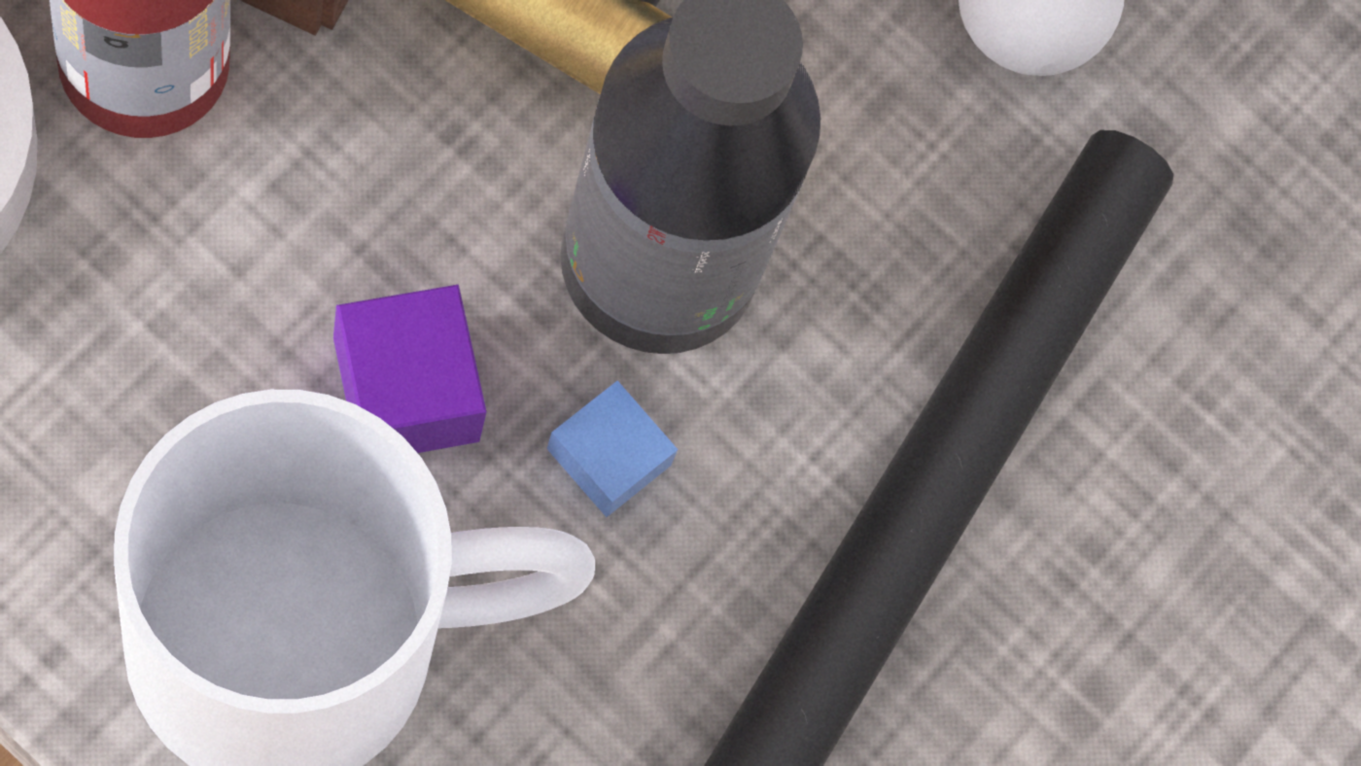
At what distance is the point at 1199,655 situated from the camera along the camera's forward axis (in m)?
0.876

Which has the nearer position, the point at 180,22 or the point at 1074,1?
the point at 180,22

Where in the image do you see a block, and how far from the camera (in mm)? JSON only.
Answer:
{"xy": [611, 448], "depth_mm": 858}

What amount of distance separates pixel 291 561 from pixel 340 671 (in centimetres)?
3.1

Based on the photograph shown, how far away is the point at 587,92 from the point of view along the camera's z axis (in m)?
0.903

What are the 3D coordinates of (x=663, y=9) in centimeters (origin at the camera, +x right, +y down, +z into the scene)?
(-0.5, -10.0, 91.4)

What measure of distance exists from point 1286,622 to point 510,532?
0.220 meters

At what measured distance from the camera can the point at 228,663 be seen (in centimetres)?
83.9

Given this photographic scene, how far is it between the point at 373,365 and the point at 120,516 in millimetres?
101

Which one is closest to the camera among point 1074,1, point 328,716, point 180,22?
point 328,716

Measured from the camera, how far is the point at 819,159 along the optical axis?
90.6 centimetres

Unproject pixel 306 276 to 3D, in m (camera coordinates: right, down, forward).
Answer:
(-0.096, -0.027, 0.877)

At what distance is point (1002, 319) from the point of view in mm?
873

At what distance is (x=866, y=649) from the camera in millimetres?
840

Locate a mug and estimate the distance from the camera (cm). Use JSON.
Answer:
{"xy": [303, 581], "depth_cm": 84.8}

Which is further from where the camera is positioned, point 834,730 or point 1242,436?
point 1242,436

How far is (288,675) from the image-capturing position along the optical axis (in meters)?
0.840

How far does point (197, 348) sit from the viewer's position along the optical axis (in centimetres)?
86.8
